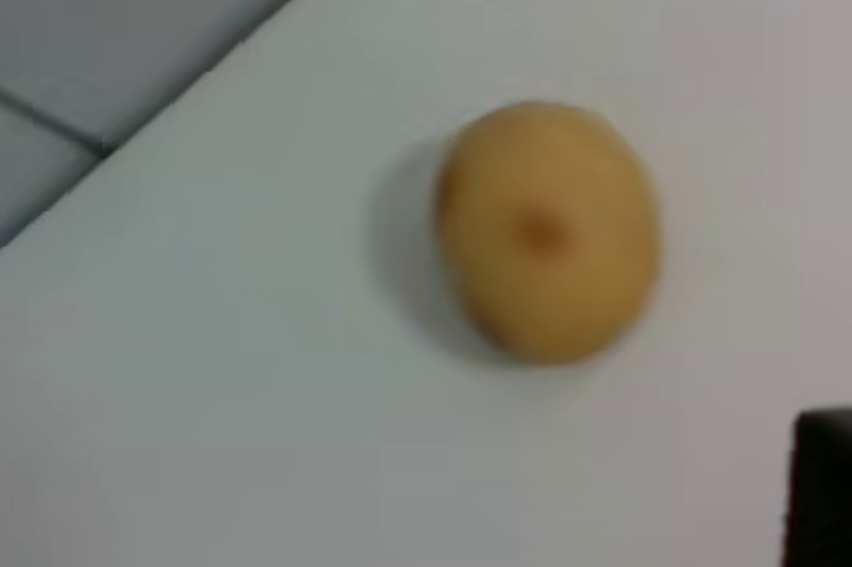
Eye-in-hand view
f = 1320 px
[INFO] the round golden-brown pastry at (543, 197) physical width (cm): 6
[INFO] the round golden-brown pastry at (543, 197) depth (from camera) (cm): 36
